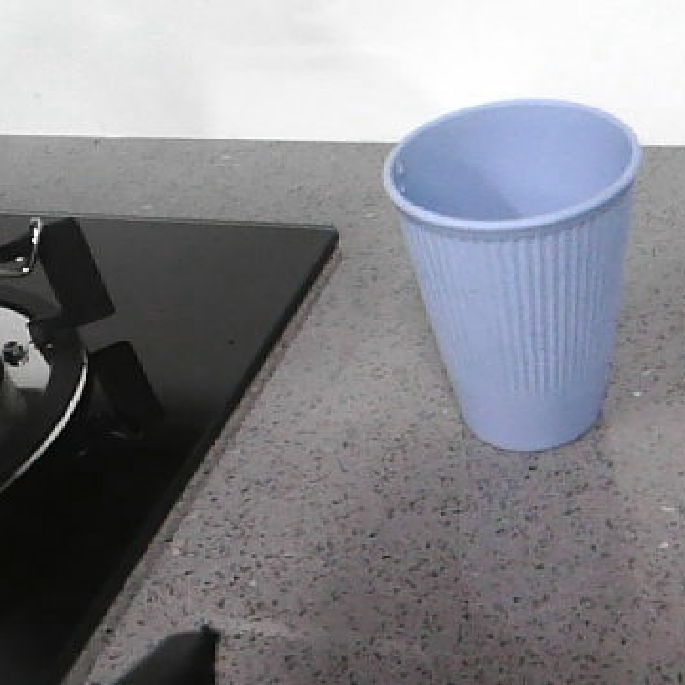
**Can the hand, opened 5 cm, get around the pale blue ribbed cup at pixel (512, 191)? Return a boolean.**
false

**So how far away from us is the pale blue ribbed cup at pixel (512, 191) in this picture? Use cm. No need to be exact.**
around 34 cm

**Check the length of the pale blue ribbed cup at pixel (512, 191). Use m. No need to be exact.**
around 0.12 m

